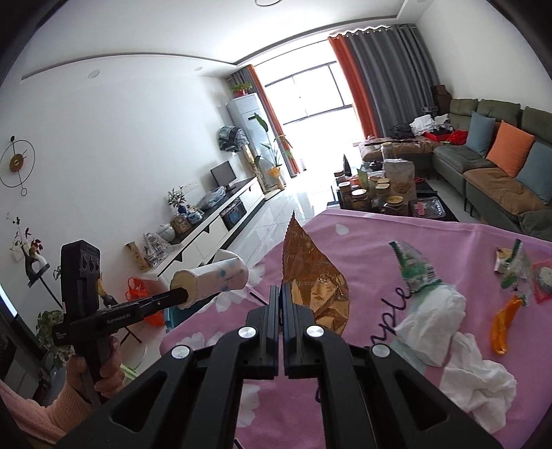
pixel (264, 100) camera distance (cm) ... 307.6
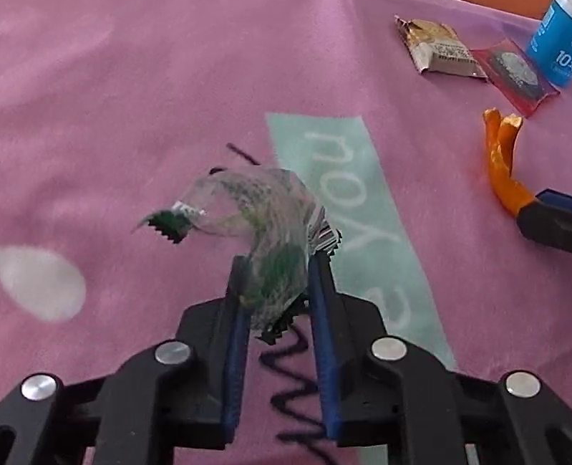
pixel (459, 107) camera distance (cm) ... 23.5
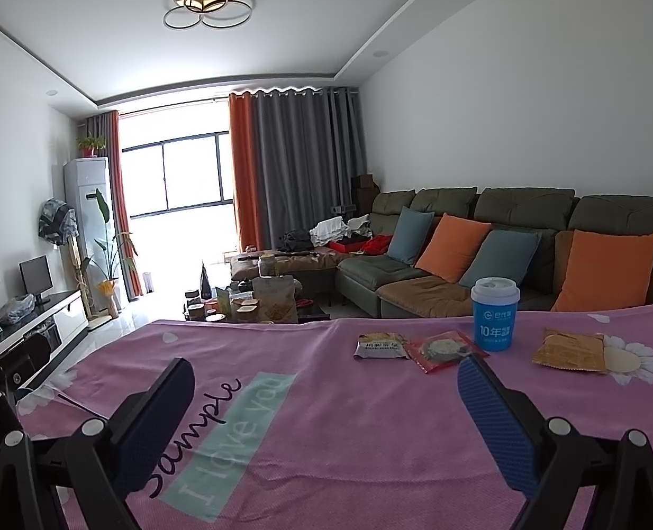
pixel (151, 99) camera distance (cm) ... 299.8
